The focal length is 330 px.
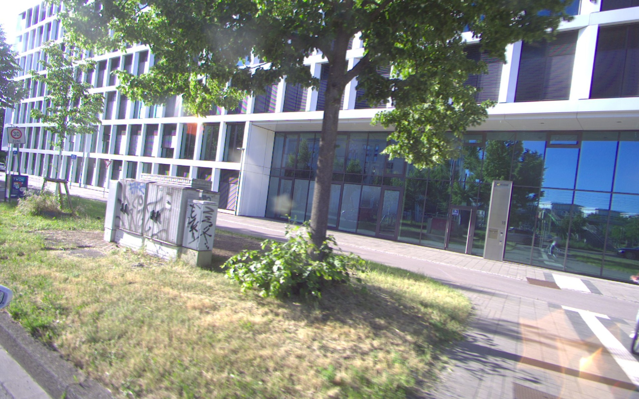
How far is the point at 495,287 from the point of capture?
32.2 ft

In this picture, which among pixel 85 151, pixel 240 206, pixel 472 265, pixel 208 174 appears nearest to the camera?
pixel 472 265

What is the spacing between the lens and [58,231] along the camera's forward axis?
786cm

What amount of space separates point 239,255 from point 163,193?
9.05 ft

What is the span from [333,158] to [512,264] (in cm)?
1402

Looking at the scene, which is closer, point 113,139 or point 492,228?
point 492,228

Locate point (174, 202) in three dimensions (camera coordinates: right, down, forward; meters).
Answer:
(-2.80, -0.12, 6.28)

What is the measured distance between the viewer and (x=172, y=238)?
6250 mm

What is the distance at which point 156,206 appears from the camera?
6.55 m

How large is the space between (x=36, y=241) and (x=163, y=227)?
8.11ft

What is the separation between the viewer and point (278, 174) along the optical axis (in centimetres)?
2607

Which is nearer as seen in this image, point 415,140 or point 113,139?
point 415,140

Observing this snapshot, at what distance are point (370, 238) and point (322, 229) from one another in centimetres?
1457

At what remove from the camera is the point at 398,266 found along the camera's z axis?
1150 centimetres

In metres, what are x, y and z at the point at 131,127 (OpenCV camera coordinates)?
(-18.47, -7.65, 32.06)

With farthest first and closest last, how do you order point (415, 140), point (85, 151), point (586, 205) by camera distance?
point (85, 151) → point (586, 205) → point (415, 140)

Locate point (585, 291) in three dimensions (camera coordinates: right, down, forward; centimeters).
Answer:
(873, 264, 1084)

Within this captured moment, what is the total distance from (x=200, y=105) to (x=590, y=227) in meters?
16.9

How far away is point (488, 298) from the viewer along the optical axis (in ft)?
26.8

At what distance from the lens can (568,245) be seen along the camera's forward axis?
15130 millimetres

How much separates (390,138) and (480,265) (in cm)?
1002

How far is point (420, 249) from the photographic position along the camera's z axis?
1651cm
